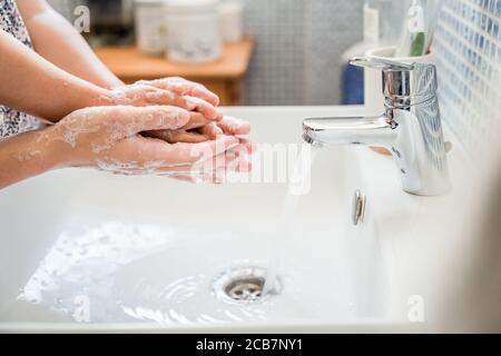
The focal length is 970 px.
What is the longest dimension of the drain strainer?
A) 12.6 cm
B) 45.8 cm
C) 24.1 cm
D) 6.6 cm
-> D) 6.6 cm
